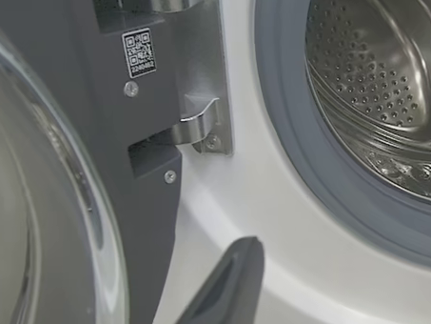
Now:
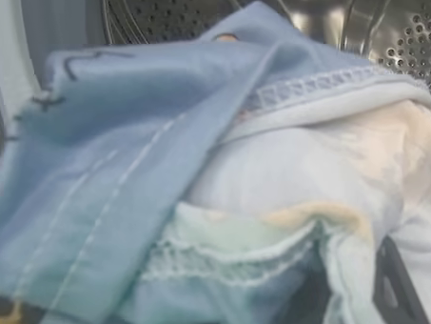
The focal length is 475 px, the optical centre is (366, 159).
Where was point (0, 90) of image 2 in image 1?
[230, 83]
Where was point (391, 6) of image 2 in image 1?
out of view
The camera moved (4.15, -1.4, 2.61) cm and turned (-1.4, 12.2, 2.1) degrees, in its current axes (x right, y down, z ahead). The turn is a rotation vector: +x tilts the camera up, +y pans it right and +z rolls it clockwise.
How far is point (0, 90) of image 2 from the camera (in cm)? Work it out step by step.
In image 1: (230, 83)
Lens distortion: too large to triangulate
Estimated depth ~ 22.7 cm
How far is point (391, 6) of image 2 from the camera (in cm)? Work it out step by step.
In image 1: out of view, so can't triangulate
Estimated depth ~ 57.0 cm
